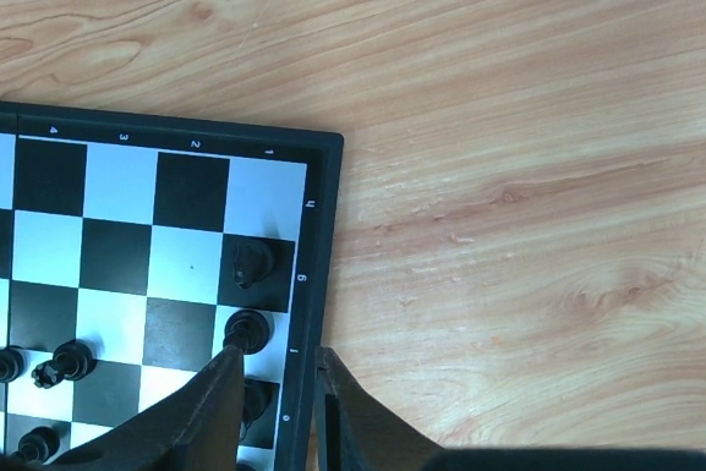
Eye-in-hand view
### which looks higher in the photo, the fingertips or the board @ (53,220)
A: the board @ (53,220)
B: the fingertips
A

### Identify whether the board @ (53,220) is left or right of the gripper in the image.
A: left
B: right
A

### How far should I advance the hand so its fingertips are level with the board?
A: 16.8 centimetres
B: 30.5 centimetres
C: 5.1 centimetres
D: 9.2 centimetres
D

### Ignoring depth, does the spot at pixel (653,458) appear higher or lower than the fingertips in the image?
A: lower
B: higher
A

